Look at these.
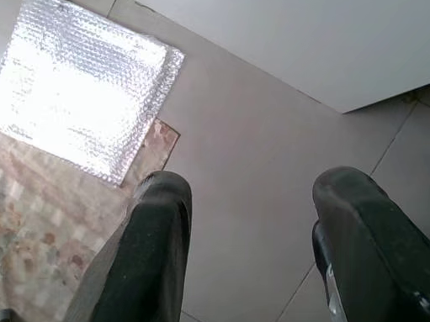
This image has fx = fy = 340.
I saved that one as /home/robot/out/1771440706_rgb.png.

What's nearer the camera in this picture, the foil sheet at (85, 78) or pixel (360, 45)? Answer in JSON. {"estimate": "pixel (360, 45)"}
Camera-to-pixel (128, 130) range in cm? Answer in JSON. {"estimate_cm": 68.7}
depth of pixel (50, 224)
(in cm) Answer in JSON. {"estimate_cm": 73.2}
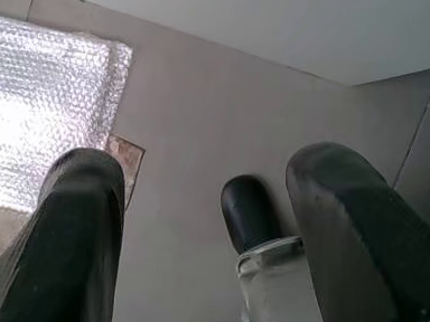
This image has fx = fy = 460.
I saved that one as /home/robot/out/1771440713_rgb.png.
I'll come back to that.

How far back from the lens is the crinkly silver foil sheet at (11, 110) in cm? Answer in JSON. {"estimate_cm": 66.8}
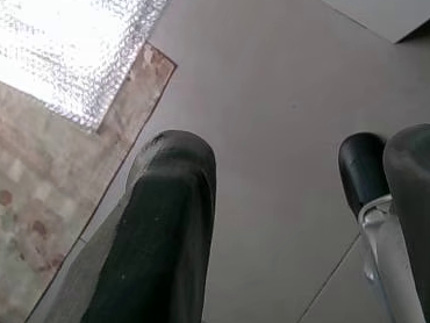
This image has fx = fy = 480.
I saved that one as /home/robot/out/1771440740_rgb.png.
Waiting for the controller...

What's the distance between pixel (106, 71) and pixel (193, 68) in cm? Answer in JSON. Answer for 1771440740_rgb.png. {"estimate_cm": 13.2}
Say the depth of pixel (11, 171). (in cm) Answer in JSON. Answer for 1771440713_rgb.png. {"estimate_cm": 68.2}
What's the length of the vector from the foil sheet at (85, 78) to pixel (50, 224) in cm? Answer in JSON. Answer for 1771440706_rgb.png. {"estimate_cm": 31.2}
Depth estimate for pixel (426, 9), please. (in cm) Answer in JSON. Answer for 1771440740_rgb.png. {"estimate_cm": 35.7}
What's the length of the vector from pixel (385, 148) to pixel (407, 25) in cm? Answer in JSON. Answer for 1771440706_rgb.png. {"estimate_cm": 43.5}
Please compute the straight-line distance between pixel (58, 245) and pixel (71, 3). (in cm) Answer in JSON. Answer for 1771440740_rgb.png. {"estimate_cm": 37.8}
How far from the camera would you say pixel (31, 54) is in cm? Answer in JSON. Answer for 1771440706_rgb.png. {"estimate_cm": 70.6}
